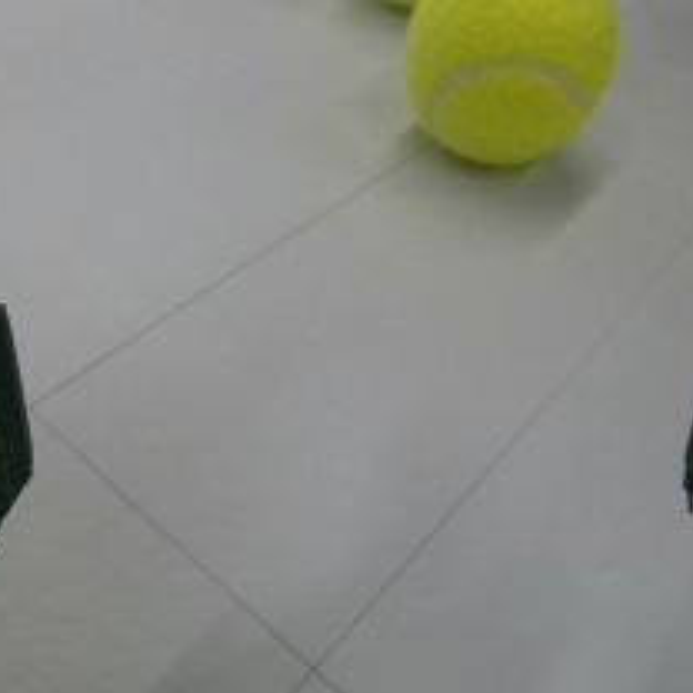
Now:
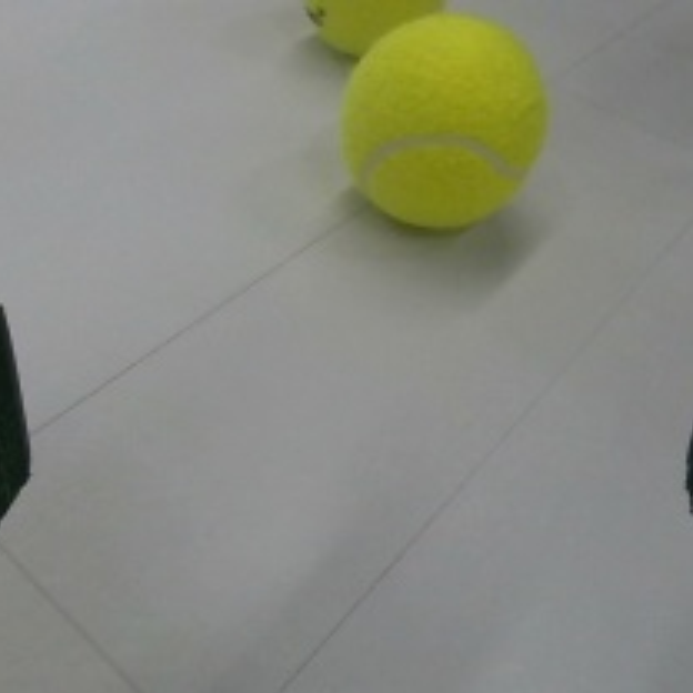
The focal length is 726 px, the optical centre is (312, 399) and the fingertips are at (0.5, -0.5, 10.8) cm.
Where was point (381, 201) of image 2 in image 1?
[445, 136]
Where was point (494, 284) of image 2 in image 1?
[556, 226]
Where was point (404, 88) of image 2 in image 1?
[477, 11]
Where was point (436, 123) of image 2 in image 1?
[509, 46]
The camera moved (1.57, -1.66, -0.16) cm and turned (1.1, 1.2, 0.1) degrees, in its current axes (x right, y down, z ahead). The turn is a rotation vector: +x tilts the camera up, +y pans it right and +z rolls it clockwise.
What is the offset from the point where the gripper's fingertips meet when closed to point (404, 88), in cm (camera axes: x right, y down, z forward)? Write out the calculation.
In image 1: (477, 11)
Lens distortion: small
Without the rotation = (477, 11) rotated by (-1.1, -1.2, -0.1) degrees = (459, 30)
Disparity in y = 30 - 88 = -58 px
Pixels from centre = 30 - 399 = -369 px
Depth = (focal length * move down - pixels from centre * move ahead) / disparity = (726 * (-1.66) - (-369) * (-0.16)) / (-58) = (-1205.16 - 59.04) / (-58) = -1264.2 / (-58) = 21.8 cm
Right of the camera = (x - centre x) * depth / focal length = (404 - 312) * 21.8 / 726 = 2.8 cm
Down from the camera = (y - centre y) * depth / focal length = (88 - 399) * 21.8 / 726 = -9.3 cm
Offset = (right, down, depth) - fingertips = (2.8, -9.3, 21.8) - (0.5, -0.5, 10.8) = (2.3, -8.8, 11.0) cm
Between the fingers? no
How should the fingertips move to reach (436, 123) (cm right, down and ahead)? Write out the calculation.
In image 1: (509, 46)
Lens distortion: small
Without the rotation = (509, 46) rotated by (-1.1, -1.2, -0.1) degrees = (490, 65)
Disparity in y = 65 - 123 = -58 px
Pixels from centre = 65 - 399 = -334 px
Depth = (focal length * move down - pixels from centre * move ahead) / disparity = (726 * (-1.66) - (-334) * (-0.16)) / (-58) = (-1205.16 - 53.44) / (-58) = -1258.6 / (-58) = 21.7 cm
Right of the camera = (x - centre x) * depth / focal length = (436 - 312) * 21.7 / 726 = 3.7 cm
Down from the camera = (y - centre y) * depth / focal length = (123 - 399) * 21.7 / 726 = -8.2 cm
Offset = (right, down, depth) - fingertips = (3.7, -8.2, 21.7) - (0.5, -0.5, 10.8) = (3.2, -7.7, 10.9) cm
Between the fingers? no
